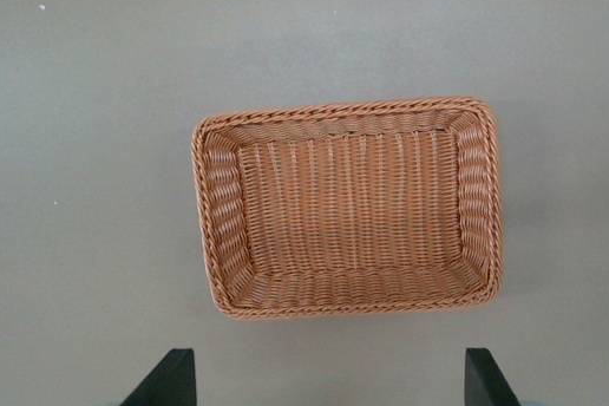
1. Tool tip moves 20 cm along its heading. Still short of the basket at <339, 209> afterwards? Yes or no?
Yes
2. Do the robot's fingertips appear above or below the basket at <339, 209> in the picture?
Below
